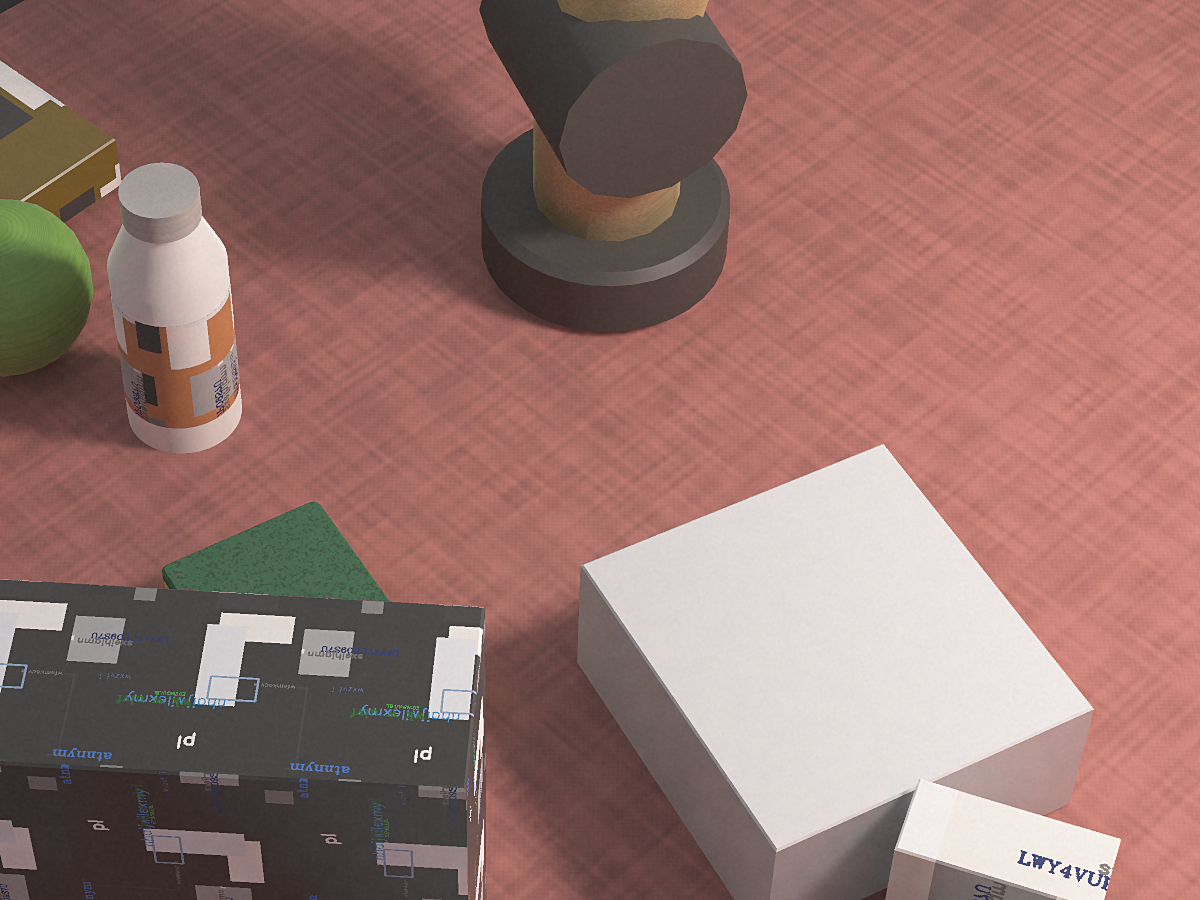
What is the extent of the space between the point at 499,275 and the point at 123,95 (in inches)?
8.22

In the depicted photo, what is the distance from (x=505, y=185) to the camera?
4.015 ft

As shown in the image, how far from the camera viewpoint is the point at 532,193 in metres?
1.221

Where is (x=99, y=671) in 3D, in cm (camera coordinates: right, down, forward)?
(-14.1, 6.2, 82.2)

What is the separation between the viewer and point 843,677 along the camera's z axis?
1.028 m

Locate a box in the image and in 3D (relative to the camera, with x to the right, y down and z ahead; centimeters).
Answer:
[823,678], at (7.8, 8.0, 102.8)

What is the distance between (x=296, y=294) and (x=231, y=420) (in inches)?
3.17

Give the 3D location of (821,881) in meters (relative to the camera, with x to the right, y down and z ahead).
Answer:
(0.077, 0.149, 1.012)

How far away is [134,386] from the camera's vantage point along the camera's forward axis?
1147 millimetres

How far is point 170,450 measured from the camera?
1.167m

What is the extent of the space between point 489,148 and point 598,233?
0.110m

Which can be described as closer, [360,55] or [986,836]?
[986,836]

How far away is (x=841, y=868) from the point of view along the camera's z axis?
1.013 m

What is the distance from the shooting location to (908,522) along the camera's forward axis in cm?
107.6

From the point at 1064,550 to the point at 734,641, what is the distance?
17.5 centimetres

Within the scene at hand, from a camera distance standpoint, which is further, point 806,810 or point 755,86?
point 755,86

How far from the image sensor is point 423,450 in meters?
1.172

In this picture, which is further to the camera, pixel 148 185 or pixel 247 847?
pixel 148 185
